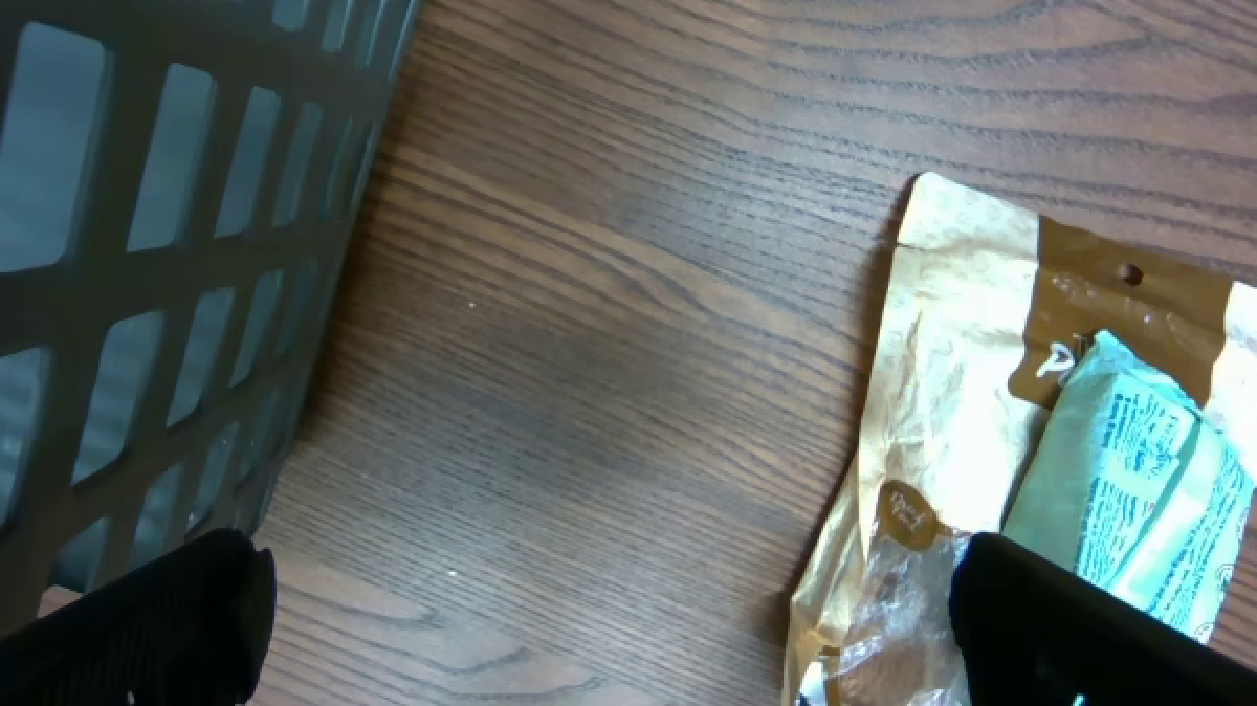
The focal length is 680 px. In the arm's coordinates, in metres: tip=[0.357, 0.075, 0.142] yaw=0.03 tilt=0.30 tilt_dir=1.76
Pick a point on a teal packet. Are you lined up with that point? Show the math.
Teal packet: pixel (1134, 497)
Going straight down, the gripper lands at: (605, 356)
Offset right in the picture: about 0.154 m
Offset up in the picture: about -0.028 m
Picture right, in the arm's axes = (cos(yaw), sin(yaw)) = (cos(0.03), sin(0.03)) = (1.000, 0.030)
Picture up, in the arm's axes = (-sin(yaw), cos(yaw)) = (-0.030, 1.000)
Move = offset right * picture right + offset up * picture up = 0.154 * (1.000, 0.030) + (-0.028) * (-0.030, 1.000) = (0.155, -0.023) m
Target = tip + move = (0.357, 0.075) + (0.155, -0.023) = (0.512, 0.052) m
Length of the move = sqrt(0.155^2 + (-0.023)^2) = 0.157 m
Lined up (within 0.02 m)? 0.157 >= 0.02, so no
